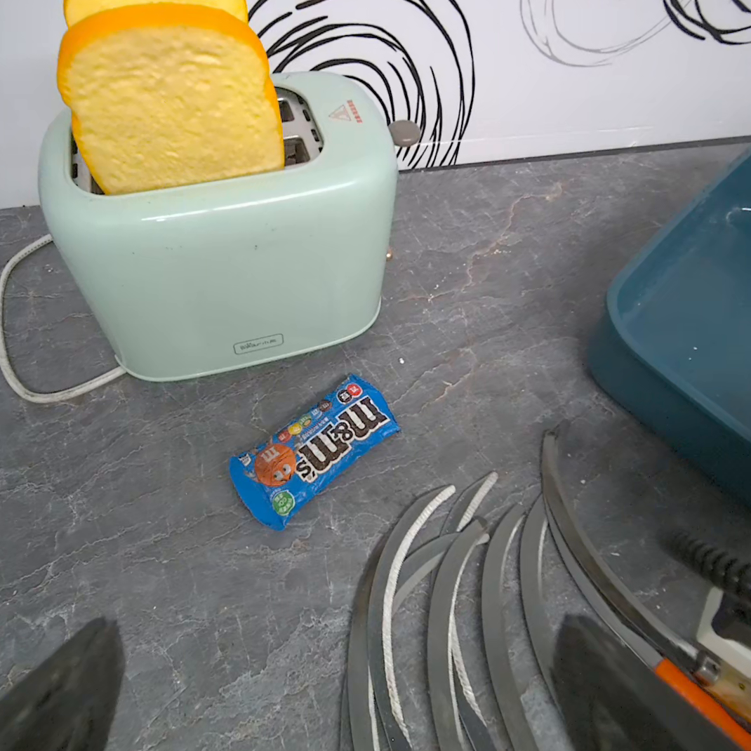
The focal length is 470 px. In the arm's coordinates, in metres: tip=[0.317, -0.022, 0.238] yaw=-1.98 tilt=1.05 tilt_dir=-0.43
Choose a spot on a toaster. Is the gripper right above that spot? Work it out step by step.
Toaster: at (230, 273)
Spot straight below the gripper: (321, 678)
Error right in the picture ≈ -0.062 m
Error up in the picture ≈ 0.201 m
Picture right, in the arm's axes = (cos(yaw), sin(yaw)) = (cos(-1.98), sin(-1.98)) = (-0.398, -0.917)
Picture up, in the arm's axes = (-sin(yaw), cos(yaw)) = (0.917, -0.398)
Move = error right × picture right + error up × picture up = -0.062 × (-0.398, -0.917) + 0.201 × (0.917, -0.398) = (0.209, -0.023) m
Target = tip + move = (0.317, -0.022) + (0.209, -0.023) = (0.526, -0.045) m
Length of the move = √(0.209² + (-0.023)²) = 0.210 m
Lined up (within 0.02 m)? 0.210 ≥ 0.02, so no
